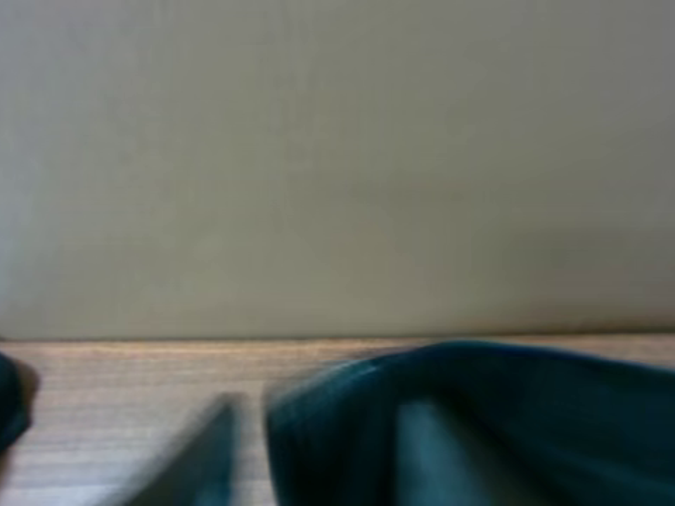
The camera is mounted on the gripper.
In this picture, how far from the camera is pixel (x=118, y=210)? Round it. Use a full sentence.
The depth of pixel (x=118, y=210) is 24 cm.

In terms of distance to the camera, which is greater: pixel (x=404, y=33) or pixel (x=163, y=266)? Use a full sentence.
Comparing how far pixel (x=404, y=33) and pixel (x=163, y=266) are from the camera, the farther is pixel (x=163, y=266).

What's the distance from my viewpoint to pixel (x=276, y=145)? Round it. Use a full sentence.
The distance from the camera to pixel (x=276, y=145) is 21 cm.

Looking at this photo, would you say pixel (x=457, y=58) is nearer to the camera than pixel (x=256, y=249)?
Yes

